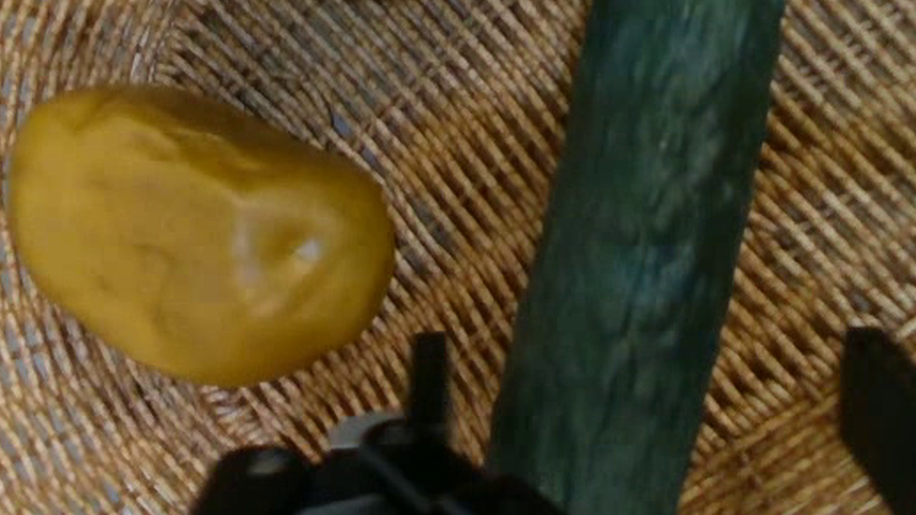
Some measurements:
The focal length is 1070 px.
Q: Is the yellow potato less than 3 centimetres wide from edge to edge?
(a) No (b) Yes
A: (a)
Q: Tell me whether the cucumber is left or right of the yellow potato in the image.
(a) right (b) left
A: (a)
